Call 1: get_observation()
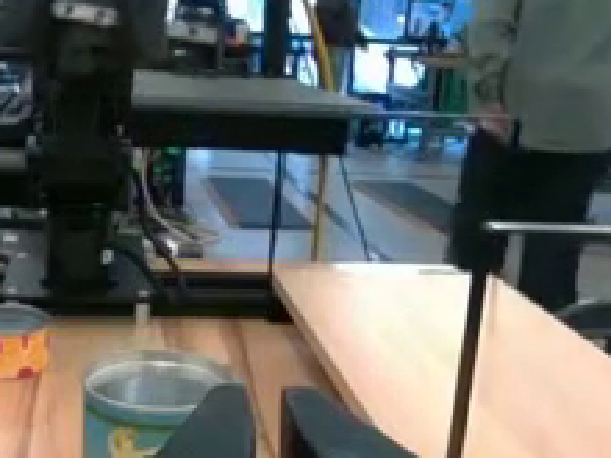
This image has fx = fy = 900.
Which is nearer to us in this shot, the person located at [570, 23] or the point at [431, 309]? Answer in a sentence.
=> Between the point at [431, 309] and the person located at [570, 23], the nearer to the camera turns out to be the point at [431, 309].
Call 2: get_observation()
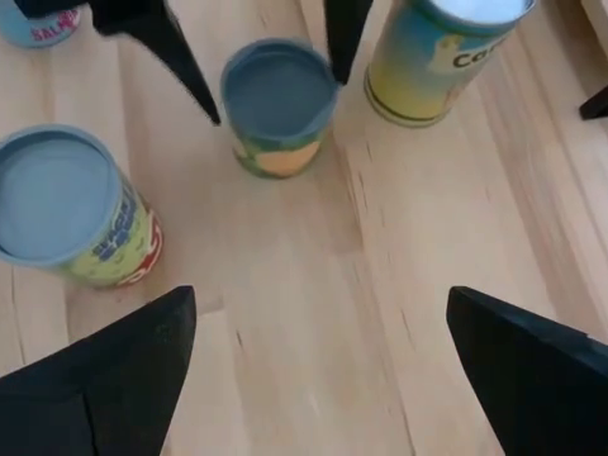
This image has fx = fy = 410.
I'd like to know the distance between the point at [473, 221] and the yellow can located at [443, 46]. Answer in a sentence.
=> The yellow can located at [443, 46] lies at a distance from the point at [473, 221] of about 11.6 centimetres.
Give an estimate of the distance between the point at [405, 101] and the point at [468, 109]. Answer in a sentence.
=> The distance of the point at [405, 101] from the point at [468, 109] is about 6.1 centimetres.
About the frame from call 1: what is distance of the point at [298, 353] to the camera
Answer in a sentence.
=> The distance between the lens and the point at [298, 353] is 70.1 centimetres.
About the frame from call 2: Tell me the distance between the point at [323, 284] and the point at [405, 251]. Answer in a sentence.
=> Measured point to point, the point at [323, 284] and the point at [405, 251] are 5.8 centimetres apart.
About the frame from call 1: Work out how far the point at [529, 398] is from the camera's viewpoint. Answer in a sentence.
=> The camera sees the point at [529, 398] at a depth of 54.0 centimetres.
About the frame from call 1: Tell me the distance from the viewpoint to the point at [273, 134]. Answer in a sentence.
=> The point at [273, 134] sits 115.5 centimetres from the camera.
